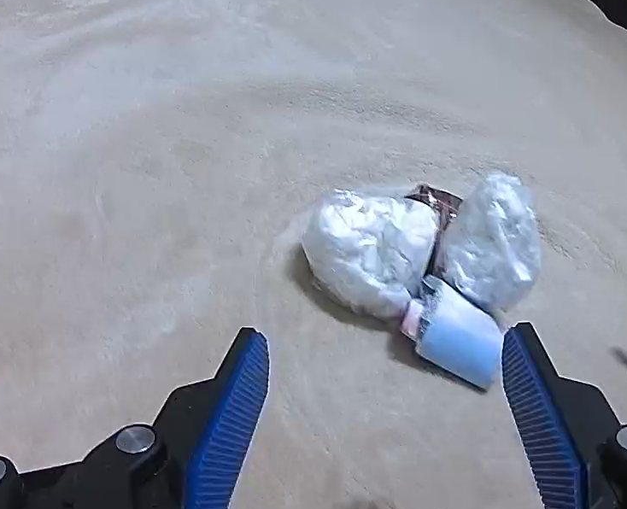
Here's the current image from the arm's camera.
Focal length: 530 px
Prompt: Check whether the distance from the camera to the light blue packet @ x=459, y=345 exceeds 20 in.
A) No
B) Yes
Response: A

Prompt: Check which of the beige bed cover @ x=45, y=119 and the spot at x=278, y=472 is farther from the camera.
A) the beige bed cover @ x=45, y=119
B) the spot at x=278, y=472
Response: A

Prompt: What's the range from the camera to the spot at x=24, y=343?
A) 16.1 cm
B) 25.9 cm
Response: A

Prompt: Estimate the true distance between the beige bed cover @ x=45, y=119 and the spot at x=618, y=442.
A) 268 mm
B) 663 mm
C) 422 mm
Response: A

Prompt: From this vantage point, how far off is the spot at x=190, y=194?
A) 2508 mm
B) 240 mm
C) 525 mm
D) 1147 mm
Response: B

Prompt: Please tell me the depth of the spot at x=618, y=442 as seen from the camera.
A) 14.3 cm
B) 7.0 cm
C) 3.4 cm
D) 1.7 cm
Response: B

